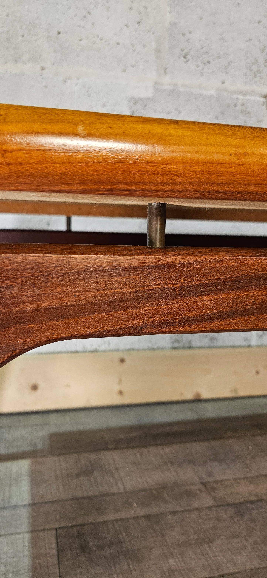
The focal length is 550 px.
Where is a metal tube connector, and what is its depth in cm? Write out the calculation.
Location: (156, 224)
Edges: (156, 203), (156, 247)
Size in the image = 247 - 203 = 44 px
Physical size ~ 2.5 cm
Distance = focal length * physical size / size in the image = 550 * 2.5 / 44 = 31.2 cm
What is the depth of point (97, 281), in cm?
28.1
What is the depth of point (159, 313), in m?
0.291
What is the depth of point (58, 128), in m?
0.260
